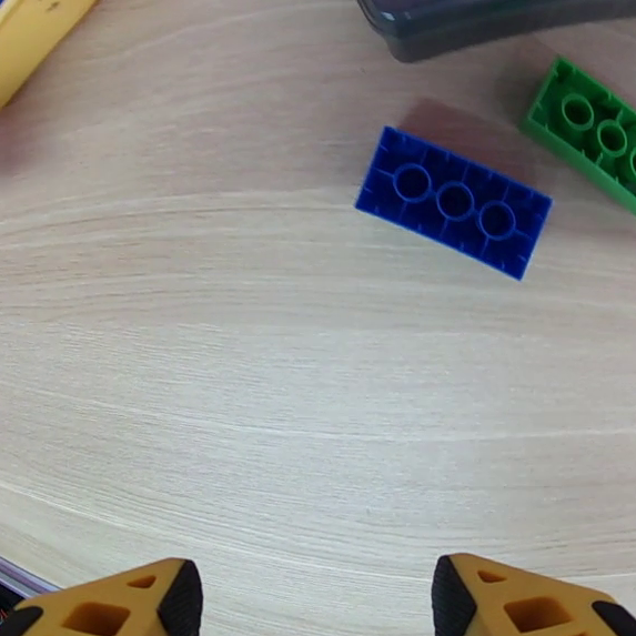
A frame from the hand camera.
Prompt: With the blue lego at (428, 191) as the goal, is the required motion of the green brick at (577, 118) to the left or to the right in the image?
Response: left

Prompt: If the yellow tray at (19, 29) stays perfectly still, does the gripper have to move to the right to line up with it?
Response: no

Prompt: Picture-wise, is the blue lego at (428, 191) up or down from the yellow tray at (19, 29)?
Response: down

